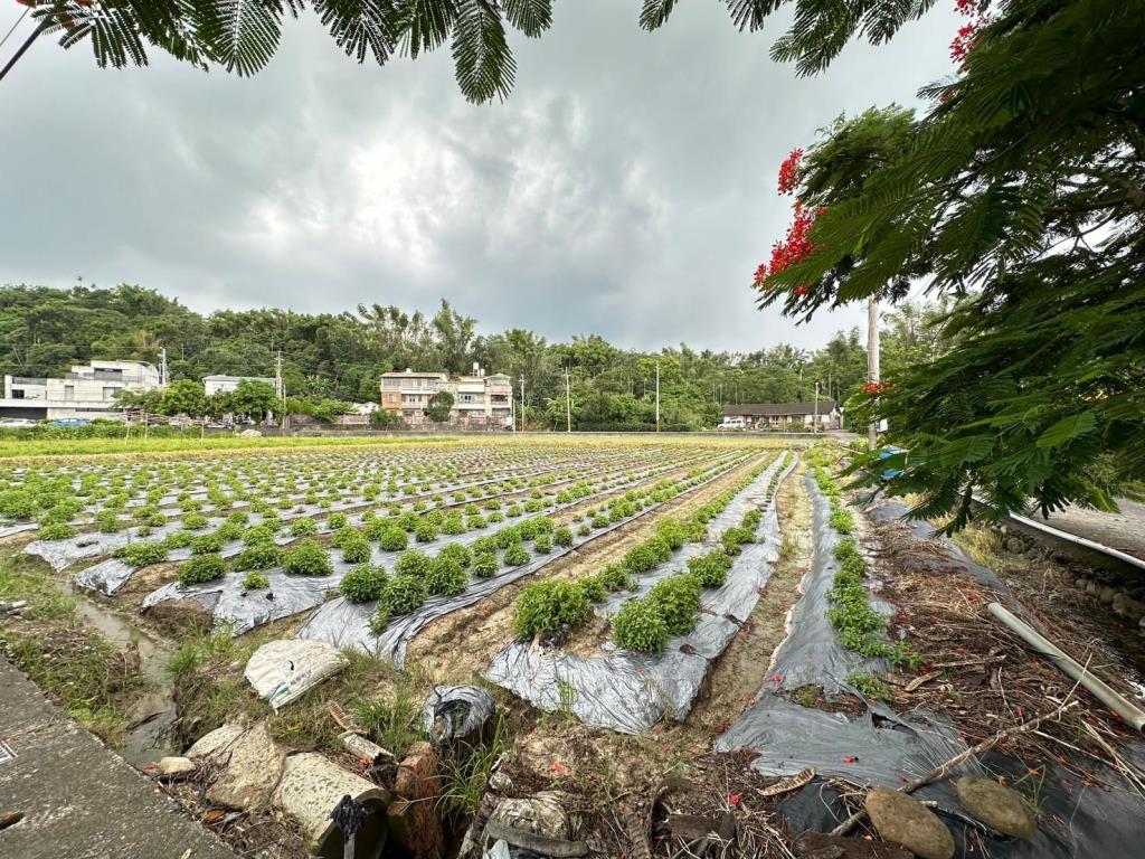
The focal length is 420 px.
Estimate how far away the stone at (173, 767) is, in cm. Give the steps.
Opposite edges: (155, 767), (195, 767)
Real size ≈ 25.2 cm
Apparent size = 195 − 155 = 40 px
Distance from the camera = focal length × real size / apparent size = 420 × 25.2 / 40 = 264.6 cm
